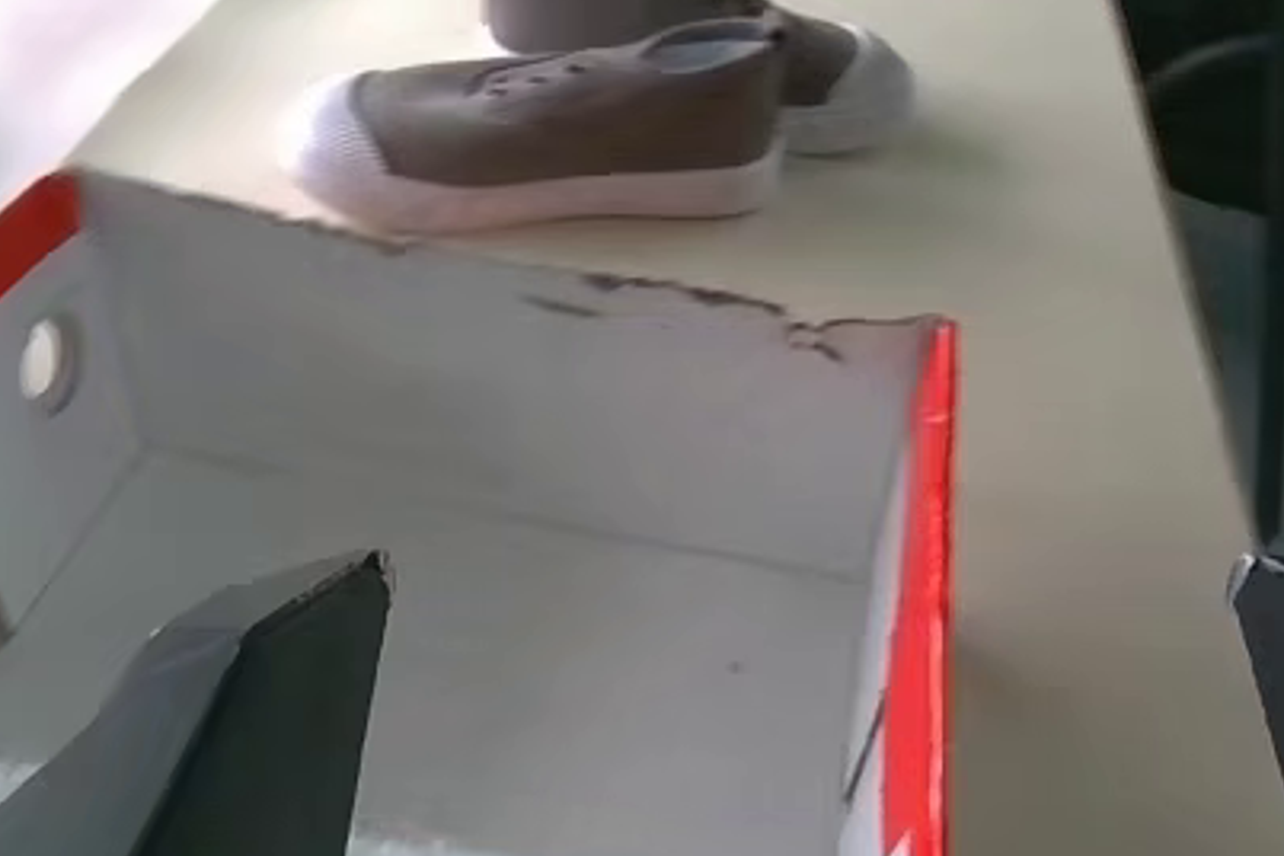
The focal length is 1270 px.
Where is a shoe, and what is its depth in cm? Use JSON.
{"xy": [659, 126], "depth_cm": 39.5}
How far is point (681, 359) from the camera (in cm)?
27.0
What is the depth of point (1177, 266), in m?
0.451
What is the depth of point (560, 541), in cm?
30.9
